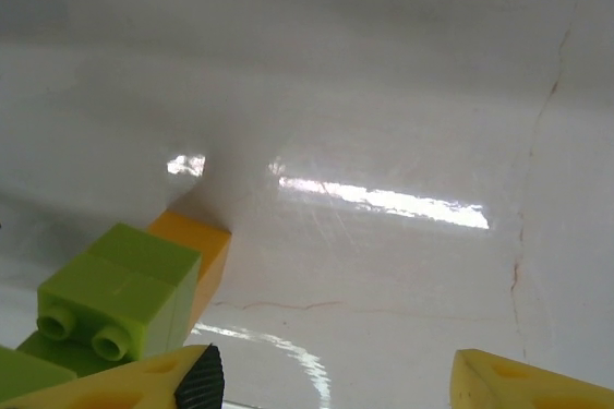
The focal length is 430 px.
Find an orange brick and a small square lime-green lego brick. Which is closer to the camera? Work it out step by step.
Orange brick: pixel (175, 228), depth ≈ 18.3 cm
Small square lime-green lego brick: pixel (99, 295), depth ≈ 12.6 cm
Comparison: 12.6 < 18.3
Answer: small square lime-green lego brick
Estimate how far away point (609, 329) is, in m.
0.18
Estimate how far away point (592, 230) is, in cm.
16.4
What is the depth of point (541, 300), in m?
0.18
